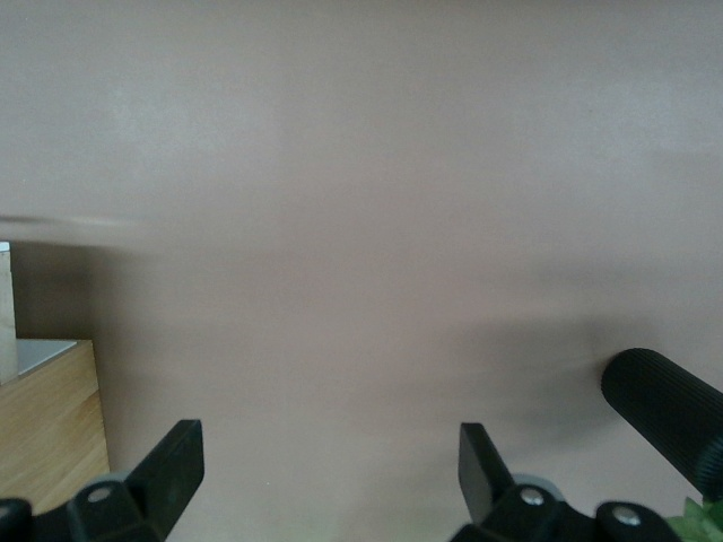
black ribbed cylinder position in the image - (661,398)
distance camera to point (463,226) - 55 centimetres
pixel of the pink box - Pink box not found
